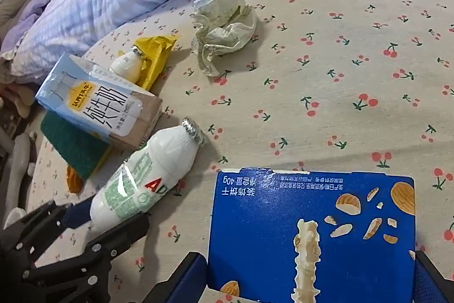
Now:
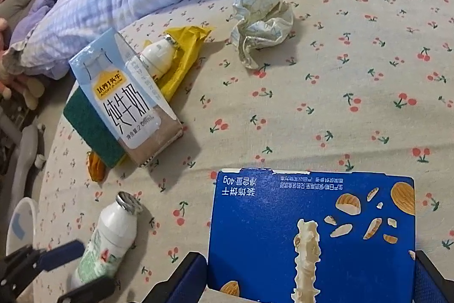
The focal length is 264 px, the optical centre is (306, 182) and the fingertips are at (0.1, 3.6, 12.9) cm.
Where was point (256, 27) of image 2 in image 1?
[214, 34]
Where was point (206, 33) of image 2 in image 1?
[171, 42]
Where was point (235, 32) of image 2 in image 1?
[194, 40]
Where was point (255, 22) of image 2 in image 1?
[214, 29]
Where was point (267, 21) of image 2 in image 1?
[225, 28]
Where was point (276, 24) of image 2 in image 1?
[234, 30]
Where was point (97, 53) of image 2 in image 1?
[60, 77]
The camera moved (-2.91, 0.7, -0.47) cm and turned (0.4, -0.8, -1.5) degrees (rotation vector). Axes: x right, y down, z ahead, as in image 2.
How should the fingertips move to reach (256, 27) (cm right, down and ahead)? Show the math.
Same point in image 1: (214, 34)
Lens distortion: too large to triangulate
Estimated depth: about 19.6 cm
Right of the camera: about -4.3 cm
Down from the camera: about -13.4 cm
From the fingertips = (right, down, depth) - fingertips = (-4.3, -13.4, 19.6) - (0.1, 3.6, 12.9) = (-4.4, -17.0, 6.7) cm
Between the fingers? no
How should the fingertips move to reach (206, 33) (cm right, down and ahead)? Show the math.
Same point in image 1: (171, 42)
Lens distortion: too large to triangulate
Estimated depth: about 22.5 cm
Right of the camera: about -10.4 cm
Down from the camera: about -15.4 cm
From the fingertips = (right, down, depth) - fingertips = (-10.4, -15.4, 22.5) - (0.1, 3.6, 12.9) = (-10.5, -19.0, 9.6) cm
Between the fingers? no
